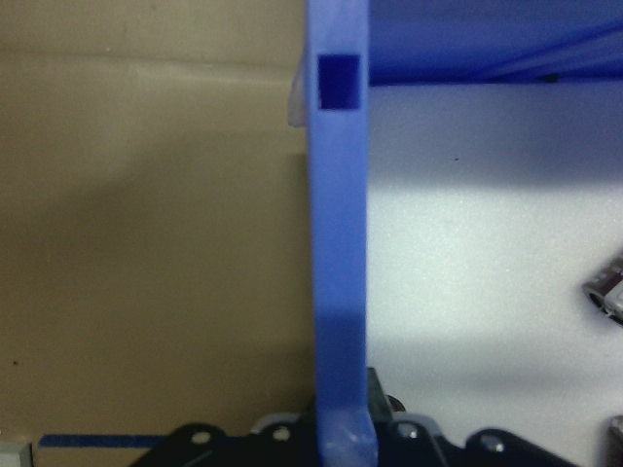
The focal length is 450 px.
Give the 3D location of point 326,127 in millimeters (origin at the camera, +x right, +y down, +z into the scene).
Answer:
(2, -21, 90)

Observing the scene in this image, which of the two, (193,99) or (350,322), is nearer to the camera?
(350,322)

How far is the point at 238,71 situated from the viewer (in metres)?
0.259

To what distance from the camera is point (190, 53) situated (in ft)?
0.844

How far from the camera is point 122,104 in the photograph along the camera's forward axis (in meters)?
0.259

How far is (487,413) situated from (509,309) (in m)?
0.064

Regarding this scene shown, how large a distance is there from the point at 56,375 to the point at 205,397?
9.3 cm

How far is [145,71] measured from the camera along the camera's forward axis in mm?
257

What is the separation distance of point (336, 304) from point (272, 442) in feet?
0.135

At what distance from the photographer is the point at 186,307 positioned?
0.277 meters

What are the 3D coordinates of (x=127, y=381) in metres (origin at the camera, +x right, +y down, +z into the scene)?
(-0.118, 0.094, 0.283)

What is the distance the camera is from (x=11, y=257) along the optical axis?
270mm

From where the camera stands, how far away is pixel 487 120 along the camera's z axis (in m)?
0.239

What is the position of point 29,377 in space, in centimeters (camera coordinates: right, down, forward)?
(-17.9, 9.0, 28.0)

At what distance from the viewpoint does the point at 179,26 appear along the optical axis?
0.837ft

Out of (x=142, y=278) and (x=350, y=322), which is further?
(x=142, y=278)

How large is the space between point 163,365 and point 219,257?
78mm

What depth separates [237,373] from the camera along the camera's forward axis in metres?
0.286

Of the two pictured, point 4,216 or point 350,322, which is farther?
point 4,216

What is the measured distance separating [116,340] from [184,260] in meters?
0.067
